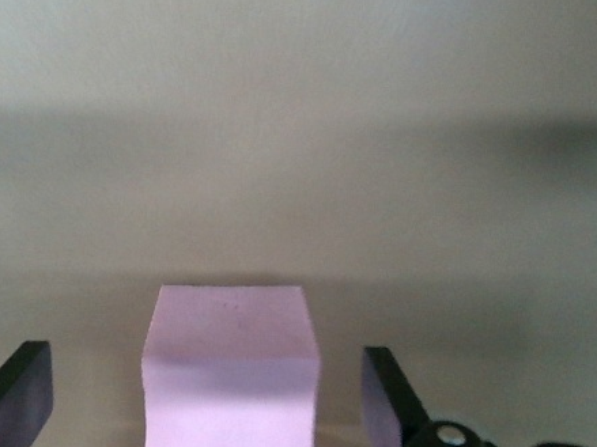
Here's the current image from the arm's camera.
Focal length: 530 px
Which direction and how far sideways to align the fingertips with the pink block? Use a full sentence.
In the left-right direction, the pink block is displaced from the claw by 0.7 cm to the right.
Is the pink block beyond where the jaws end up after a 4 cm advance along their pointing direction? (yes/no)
No.
